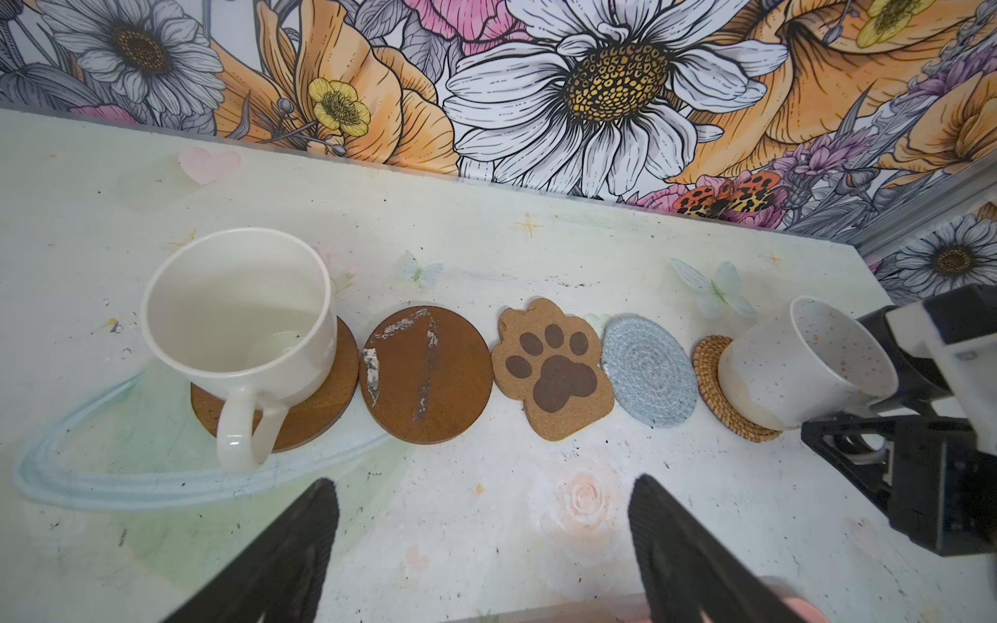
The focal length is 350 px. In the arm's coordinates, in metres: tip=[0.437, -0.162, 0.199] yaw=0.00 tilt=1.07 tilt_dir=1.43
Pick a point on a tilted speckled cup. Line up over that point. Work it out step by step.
Tilted speckled cup: at (783, 366)
Spot straight below the gripper: (418, 532)
Gap right in the image ≈ 0.282 m
Gap up in the image ≈ 0.106 m
Image right, in the arm's axes = (cos(yaw), sin(yaw)) = (cos(0.00), sin(0.00)) = (1.000, 0.000)
Image up, in the arm's axes = (-sin(yaw), cos(yaw)) = (0.000, 1.000)
Move = gap right × image right + gap up × image up = 0.282 × (1.000, 0.000) + 0.106 × (0.000, 1.000) = (0.282, 0.106) m
Target = tip + move = (0.437, -0.162) + (0.282, 0.106) = (0.719, -0.056) m
Distance to move = √(0.282² + 0.106²) = 0.301 m
Lined up before moving (within 0.02 m)? 0.301 ≥ 0.02, so no
